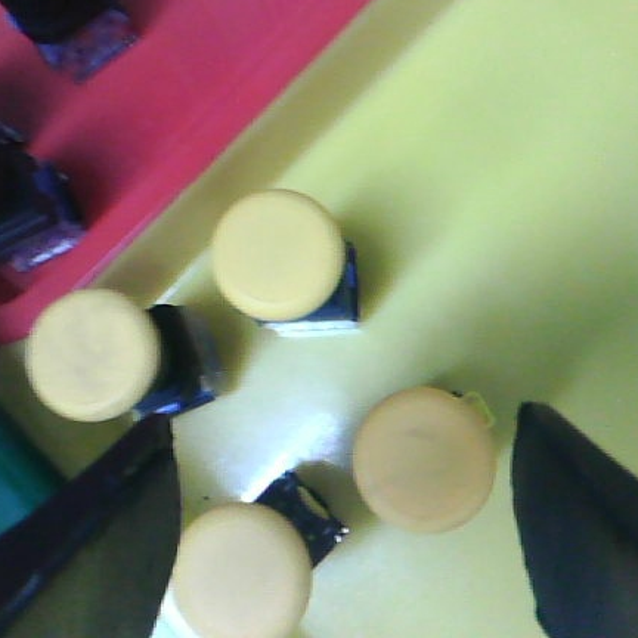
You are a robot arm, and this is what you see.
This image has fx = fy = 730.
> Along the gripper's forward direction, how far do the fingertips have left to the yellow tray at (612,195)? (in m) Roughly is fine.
Roughly 0.17 m
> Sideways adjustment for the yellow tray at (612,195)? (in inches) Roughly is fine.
4 in right
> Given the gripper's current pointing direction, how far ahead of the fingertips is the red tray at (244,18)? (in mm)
Roughly 218 mm
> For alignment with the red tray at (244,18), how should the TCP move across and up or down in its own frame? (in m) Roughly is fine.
0.04 m left; 0.06 m up
